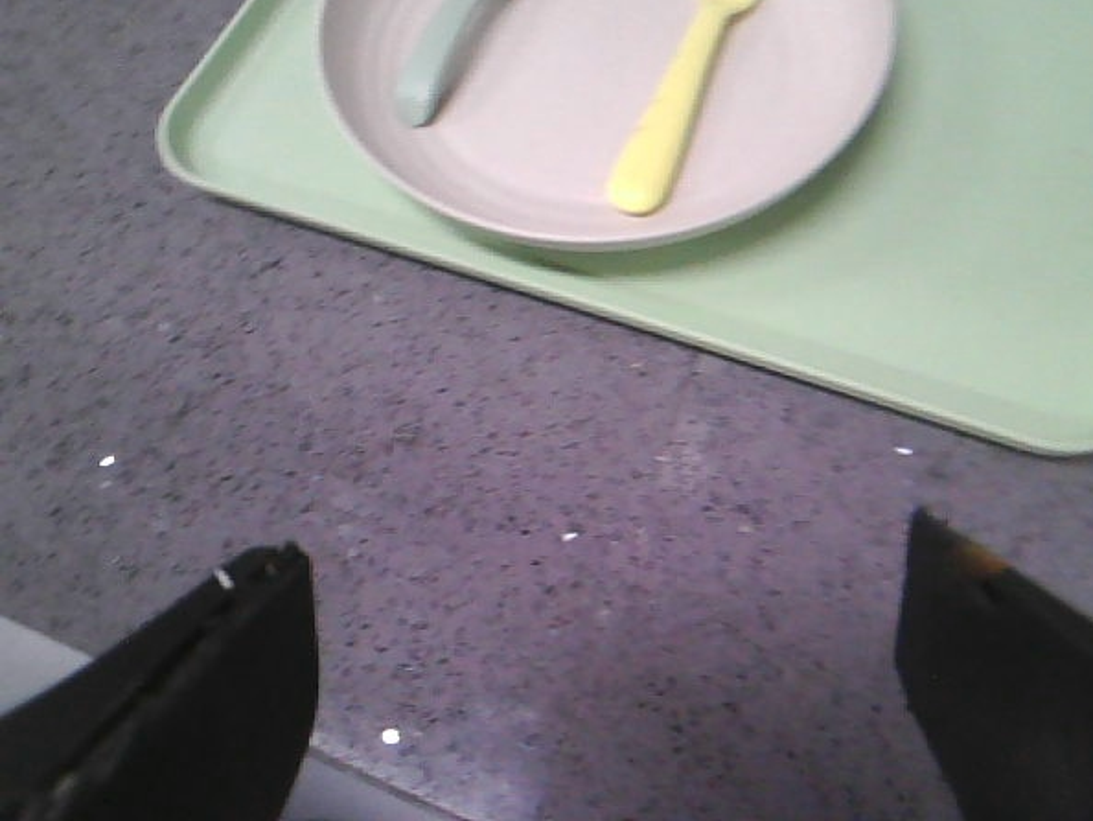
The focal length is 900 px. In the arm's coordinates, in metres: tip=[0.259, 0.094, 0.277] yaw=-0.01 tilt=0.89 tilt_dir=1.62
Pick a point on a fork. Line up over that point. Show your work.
Fork: pixel (648, 166)
Spot straight below the gripper: (656, 763)
Offset right in the picture ≈ 0.009 m
Offset up in the picture ≈ 0.205 m
Picture right, in the arm's axes = (cos(yaw), sin(yaw)) = (cos(-0.01), sin(-0.01)) = (1.000, -0.010)
Picture up, in the arm's axes = (-sin(yaw), cos(yaw)) = (0.010, 1.000)
Move = offset right × picture right + offset up × picture up = 0.009 × (1.000, -0.010) + 0.205 × (0.010, 1.000) = (0.011, 0.205) m
Goal = tip + move = (0.259, 0.094) + (0.011, 0.205) = (0.270, 0.299) m
Distance to move = √(0.011² + 0.205²) = 0.205 m
Lined up already (within 0.02 m)? 0.205 ≥ 0.02, so no
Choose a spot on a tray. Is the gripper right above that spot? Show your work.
Tray: pixel (966, 277)
Spot straight below the gripper: (656, 763)
Offset right in the picture ≈ 0.117 m
Offset up in the picture ≈ 0.153 m
Picture right, in the arm's axes = (cos(yaw), sin(yaw)) = (cos(-0.01), sin(-0.01)) = (1.000, -0.010)
Picture up, in the arm's axes = (-sin(yaw), cos(yaw)) = (0.010, 1.000)
Move = offset right × picture right + offset up × picture up = 0.117 × (1.000, -0.010) + 0.153 × (0.010, 1.000) = (0.119, 0.152) m
Goal = tip + move = (0.259, 0.094) + (0.119, 0.152) = (0.378, 0.246) m
Distance to move = √(0.119² + 0.152²) = 0.193 m
Lined up (within 0.02 m)? 0.193 ≥ 0.02, so no
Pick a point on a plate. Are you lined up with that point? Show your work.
Plate: pixel (512, 159)
Spot straight below the gripper: (656, 763)
Offset right in the picture ≈ -0.044 m
Offset up in the picture ≈ 0.220 m
Picture right, in the arm's axes = (cos(yaw), sin(yaw)) = (cos(-0.01), sin(-0.01)) = (1.000, -0.010)
Picture up, in the arm's axes = (-sin(yaw), cos(yaw)) = (0.010, 1.000)
Move = offset right × picture right + offset up × picture up = -0.044 × (1.000, -0.010) + 0.220 × (0.010, 1.000) = (-0.042, 0.220) m
Goal = tip + move = (0.259, 0.094) + (-0.042, 0.220) = (0.217, 0.314) m
Distance to move = √((-0.042)² + 0.220²) = 0.224 m
Lined up (within 0.02 m)? 0.224 ≥ 0.02, so no
